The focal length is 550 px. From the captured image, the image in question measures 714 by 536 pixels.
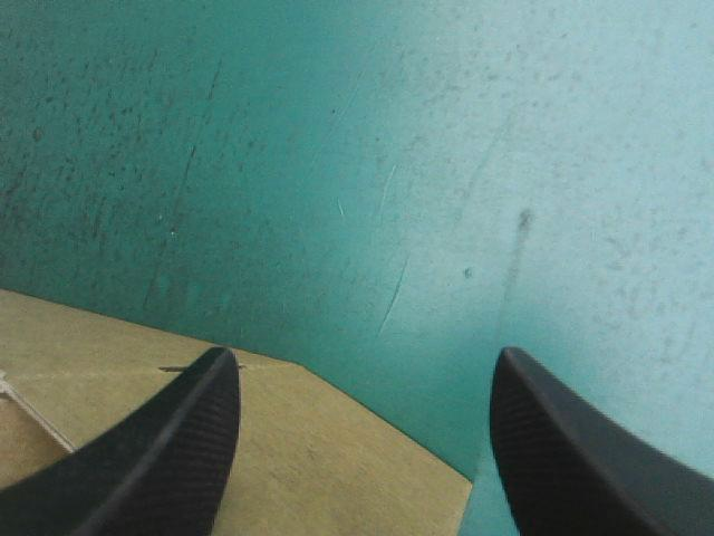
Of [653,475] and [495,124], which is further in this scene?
[495,124]

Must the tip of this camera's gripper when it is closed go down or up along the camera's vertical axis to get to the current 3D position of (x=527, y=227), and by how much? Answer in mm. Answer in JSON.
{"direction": "up", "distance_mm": 39}

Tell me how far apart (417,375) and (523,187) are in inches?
4.24

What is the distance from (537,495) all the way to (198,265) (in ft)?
0.839

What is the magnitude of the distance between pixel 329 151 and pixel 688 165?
17.5cm

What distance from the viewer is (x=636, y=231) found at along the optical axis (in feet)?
0.844

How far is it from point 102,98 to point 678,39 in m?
0.326

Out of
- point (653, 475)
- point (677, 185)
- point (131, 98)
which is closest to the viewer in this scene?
point (653, 475)

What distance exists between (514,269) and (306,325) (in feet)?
0.367

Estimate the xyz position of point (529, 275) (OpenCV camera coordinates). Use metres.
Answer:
(0.084, 0.016, 0.268)

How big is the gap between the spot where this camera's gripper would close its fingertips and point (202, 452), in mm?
38

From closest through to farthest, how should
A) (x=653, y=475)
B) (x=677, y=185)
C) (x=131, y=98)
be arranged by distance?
(x=653, y=475) → (x=677, y=185) → (x=131, y=98)

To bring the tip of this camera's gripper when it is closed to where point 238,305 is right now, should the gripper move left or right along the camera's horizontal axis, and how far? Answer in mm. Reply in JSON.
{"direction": "left", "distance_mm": 67}

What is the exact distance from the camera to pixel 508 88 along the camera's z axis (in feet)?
0.925

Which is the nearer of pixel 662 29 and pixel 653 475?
pixel 653 475

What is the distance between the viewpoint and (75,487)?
6.9 cm

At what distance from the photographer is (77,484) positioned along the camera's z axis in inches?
2.75

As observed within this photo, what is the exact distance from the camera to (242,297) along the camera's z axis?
1.009 ft

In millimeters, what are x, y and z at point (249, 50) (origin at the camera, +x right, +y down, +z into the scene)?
(-63, -113, 327)

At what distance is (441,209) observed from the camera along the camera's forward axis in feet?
0.929

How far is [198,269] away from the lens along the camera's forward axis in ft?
1.042

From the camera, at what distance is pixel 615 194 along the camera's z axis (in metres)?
0.262

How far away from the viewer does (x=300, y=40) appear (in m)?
0.318

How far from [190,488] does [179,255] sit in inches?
9.61

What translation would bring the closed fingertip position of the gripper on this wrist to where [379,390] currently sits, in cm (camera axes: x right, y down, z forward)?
(1.1, 4.3, 15.8)

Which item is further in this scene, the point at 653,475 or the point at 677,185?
the point at 677,185

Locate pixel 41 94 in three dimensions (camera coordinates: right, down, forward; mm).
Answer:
(-206, -97, 365)
